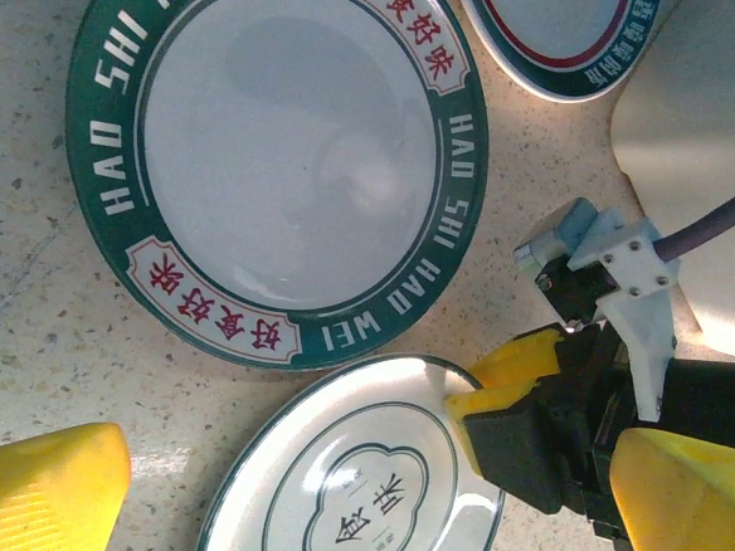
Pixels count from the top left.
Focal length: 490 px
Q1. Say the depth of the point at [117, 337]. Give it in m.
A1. 0.181 m

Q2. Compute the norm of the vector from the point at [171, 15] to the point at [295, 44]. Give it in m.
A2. 0.048 m

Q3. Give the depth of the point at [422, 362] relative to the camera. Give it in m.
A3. 0.238 m

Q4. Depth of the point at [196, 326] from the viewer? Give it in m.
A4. 0.179 m

